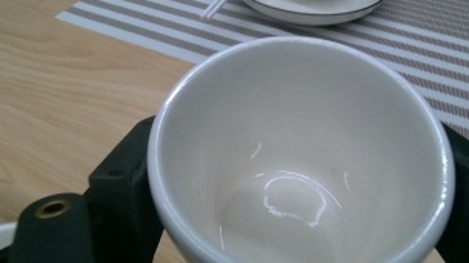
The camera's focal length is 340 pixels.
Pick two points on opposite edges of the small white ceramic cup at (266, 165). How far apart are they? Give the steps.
Actual size ~ 6.4 cm
Edges: (148, 165), (452, 165)
Apparent size = 452 - 148 = 304 px
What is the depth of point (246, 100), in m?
0.099
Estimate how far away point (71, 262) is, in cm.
5.0
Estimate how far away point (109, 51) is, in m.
0.323
